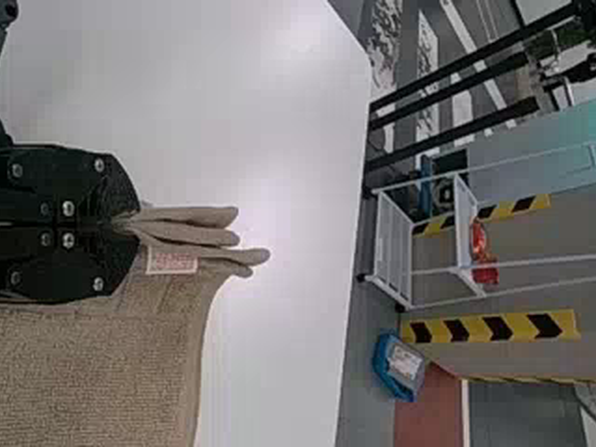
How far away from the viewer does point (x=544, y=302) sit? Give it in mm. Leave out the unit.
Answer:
1829
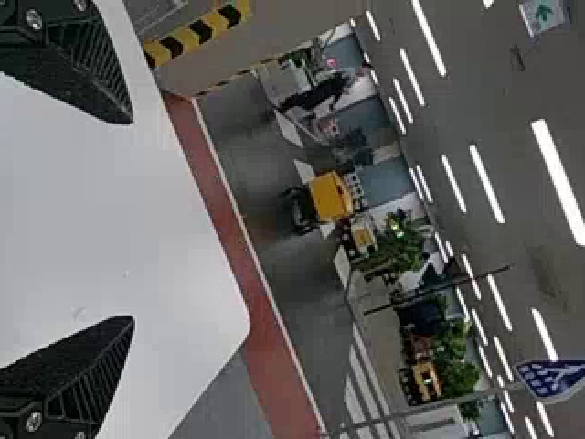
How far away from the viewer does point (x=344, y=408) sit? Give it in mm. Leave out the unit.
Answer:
4149
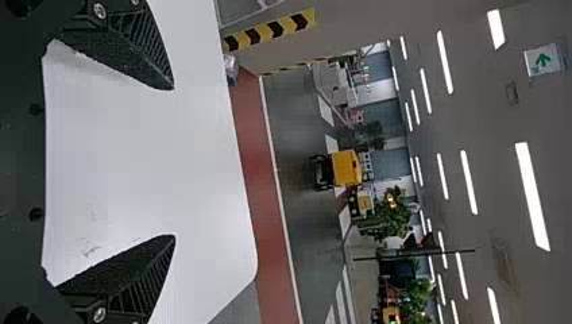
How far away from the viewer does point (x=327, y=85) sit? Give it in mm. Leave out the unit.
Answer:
6994
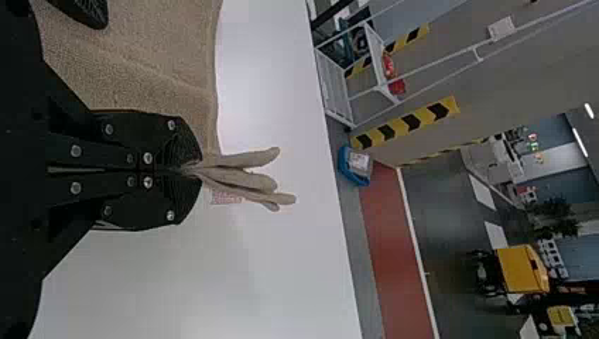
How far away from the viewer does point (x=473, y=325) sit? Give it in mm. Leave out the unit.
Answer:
3504
